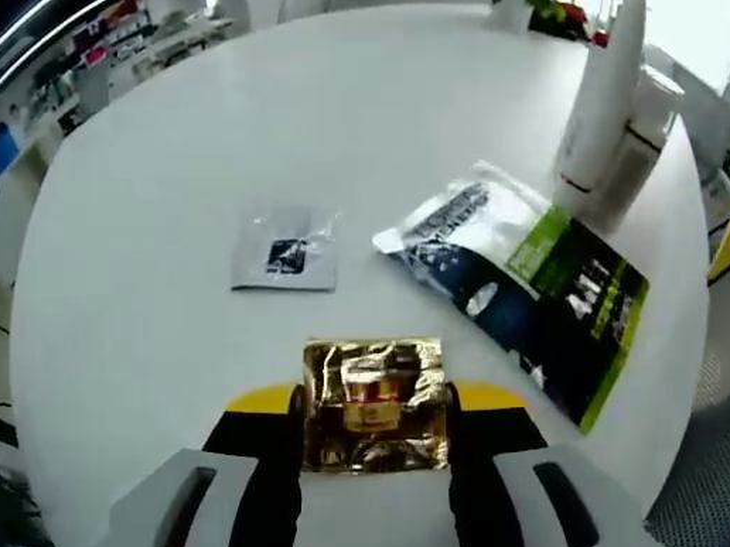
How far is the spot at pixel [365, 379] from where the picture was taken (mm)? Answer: approx. 120 millimetres
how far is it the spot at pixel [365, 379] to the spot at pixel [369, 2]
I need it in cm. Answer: approx. 317.4 centimetres
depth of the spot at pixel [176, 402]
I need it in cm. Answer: approx. 12.4 centimetres
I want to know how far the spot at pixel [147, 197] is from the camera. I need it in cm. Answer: approx. 21.8 centimetres
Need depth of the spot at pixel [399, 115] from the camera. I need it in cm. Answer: approx. 25.4 centimetres
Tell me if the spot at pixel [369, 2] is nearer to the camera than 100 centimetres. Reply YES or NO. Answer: NO
